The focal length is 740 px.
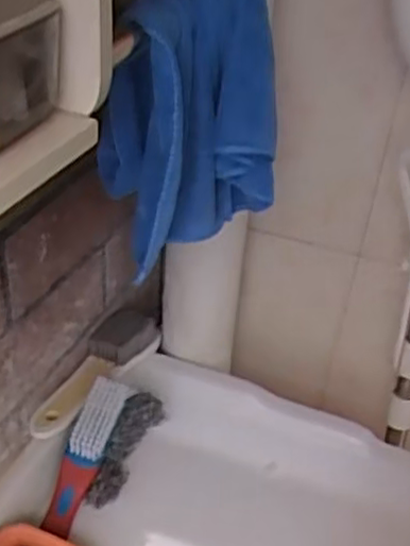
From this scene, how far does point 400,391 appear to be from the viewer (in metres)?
0.709

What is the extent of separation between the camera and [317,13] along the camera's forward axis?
645 mm

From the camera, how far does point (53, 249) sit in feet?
1.956

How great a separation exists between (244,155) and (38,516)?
1.131 feet

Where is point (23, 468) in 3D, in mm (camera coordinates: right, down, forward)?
(-151, 163, 601)

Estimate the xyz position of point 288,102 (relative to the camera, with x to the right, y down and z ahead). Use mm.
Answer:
(73, -148, 670)

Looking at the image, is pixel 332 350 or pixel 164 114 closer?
pixel 164 114

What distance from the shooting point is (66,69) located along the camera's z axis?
36.8cm

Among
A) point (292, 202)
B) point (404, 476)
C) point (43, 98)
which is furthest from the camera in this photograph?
point (292, 202)

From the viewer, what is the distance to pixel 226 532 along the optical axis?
2.024ft

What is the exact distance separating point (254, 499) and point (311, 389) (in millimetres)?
226

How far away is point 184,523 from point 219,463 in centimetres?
7.5

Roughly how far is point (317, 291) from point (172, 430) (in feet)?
0.700

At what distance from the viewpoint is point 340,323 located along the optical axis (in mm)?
781

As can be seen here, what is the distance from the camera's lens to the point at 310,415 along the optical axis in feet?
2.257

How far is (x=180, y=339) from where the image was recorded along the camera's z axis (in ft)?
2.397

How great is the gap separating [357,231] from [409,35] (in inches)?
7.52

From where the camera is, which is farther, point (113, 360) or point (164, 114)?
point (113, 360)

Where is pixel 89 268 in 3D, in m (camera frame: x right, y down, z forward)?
(-0.103, -0.004, 0.661)

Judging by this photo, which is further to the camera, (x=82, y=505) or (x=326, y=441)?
(x=326, y=441)

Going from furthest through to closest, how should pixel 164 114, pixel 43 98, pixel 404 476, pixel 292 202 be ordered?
pixel 292 202, pixel 404 476, pixel 164 114, pixel 43 98

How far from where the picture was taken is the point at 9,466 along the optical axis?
0.595 metres

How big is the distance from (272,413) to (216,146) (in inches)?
11.34
